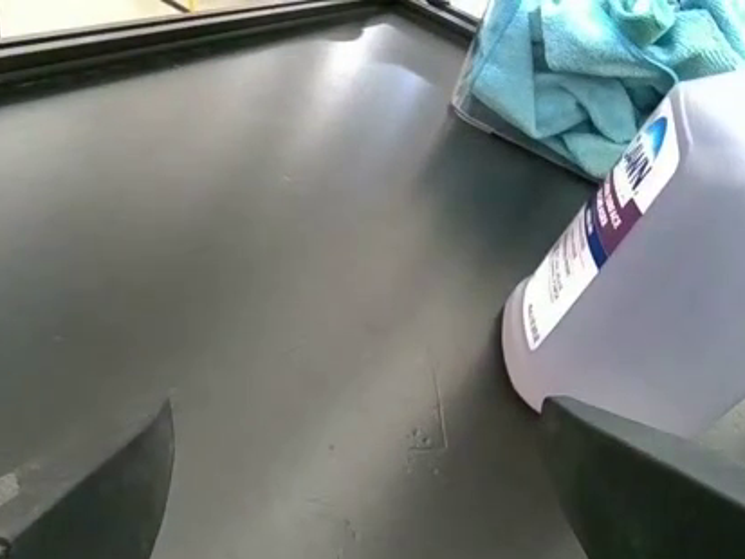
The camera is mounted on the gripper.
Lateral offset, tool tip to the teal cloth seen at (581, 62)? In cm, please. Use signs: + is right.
18.4

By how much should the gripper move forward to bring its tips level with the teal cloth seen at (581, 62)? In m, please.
0.352

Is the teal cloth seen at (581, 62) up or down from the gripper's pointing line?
up

